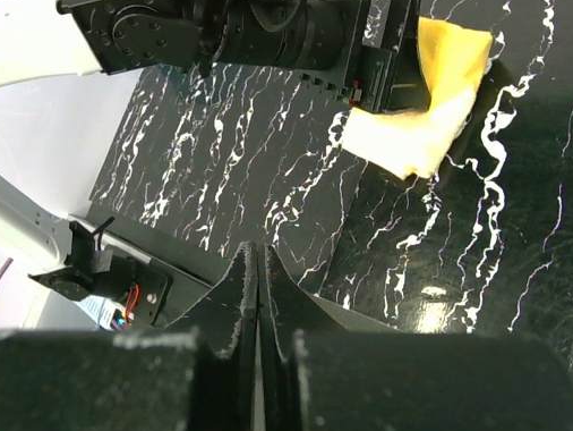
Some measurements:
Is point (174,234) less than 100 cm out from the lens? Yes
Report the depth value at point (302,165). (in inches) That's 20.4 in.
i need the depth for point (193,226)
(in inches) The camera is 24.2 in from point (193,226).
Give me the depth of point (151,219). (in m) Somewhere near 0.685 m.
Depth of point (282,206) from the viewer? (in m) 0.520 m, roughly.
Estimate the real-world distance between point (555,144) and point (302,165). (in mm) Straight line: 252 mm.
